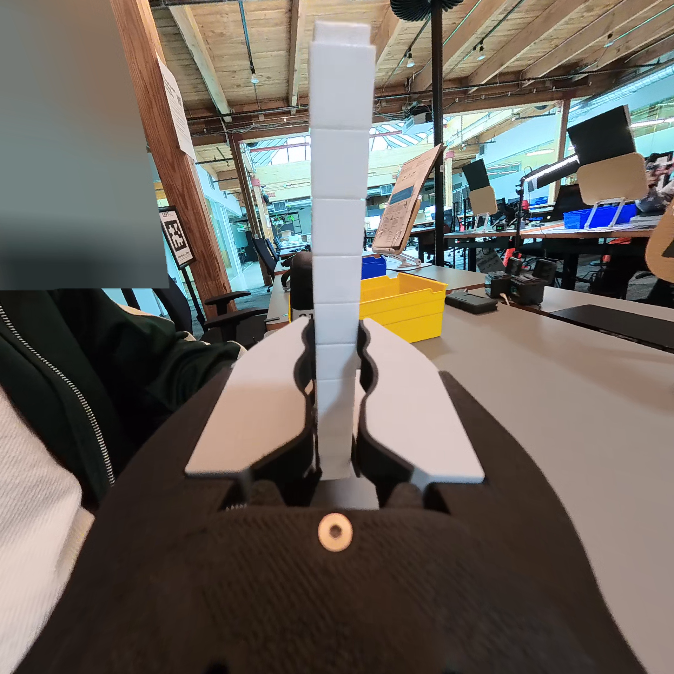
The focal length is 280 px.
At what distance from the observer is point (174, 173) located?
1586 mm

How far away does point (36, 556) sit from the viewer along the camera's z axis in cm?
18.2

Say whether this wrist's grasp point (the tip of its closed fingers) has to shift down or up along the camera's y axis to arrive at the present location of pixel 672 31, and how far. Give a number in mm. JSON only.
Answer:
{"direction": "up", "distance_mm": 5092}

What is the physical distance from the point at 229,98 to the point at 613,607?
21.522ft

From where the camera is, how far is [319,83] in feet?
0.283

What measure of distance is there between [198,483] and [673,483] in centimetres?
34.6

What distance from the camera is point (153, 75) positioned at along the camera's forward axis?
4.716 feet

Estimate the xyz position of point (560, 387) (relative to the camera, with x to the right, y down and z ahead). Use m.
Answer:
(0.278, 0.063, 0.352)

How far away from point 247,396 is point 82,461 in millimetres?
259

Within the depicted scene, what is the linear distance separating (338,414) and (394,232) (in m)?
1.276

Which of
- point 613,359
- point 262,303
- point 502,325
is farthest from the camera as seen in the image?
point 262,303

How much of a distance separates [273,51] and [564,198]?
4200 mm

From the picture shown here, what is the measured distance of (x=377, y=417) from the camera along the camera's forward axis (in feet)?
0.256

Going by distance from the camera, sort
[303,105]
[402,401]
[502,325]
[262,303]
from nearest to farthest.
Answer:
[402,401] → [502,325] → [262,303] → [303,105]

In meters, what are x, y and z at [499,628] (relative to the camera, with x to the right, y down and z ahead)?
(0.023, 0.042, 0.041)

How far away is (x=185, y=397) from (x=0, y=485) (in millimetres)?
186

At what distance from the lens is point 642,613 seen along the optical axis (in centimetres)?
15.8

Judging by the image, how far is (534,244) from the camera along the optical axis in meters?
2.668

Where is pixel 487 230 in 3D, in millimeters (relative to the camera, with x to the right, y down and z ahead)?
(1365, -961, 2559)

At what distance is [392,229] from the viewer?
130.2 cm

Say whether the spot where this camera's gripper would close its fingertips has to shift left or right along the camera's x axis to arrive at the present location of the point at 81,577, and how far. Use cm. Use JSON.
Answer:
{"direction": "left", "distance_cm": 4.2}

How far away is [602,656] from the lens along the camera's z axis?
4.1 centimetres

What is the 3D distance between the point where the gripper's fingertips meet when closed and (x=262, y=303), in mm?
4593

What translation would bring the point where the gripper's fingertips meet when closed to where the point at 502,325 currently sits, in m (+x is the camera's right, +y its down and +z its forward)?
(0.328, -0.015, 0.414)

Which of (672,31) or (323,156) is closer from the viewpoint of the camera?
(323,156)

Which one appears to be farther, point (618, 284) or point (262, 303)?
point (262, 303)
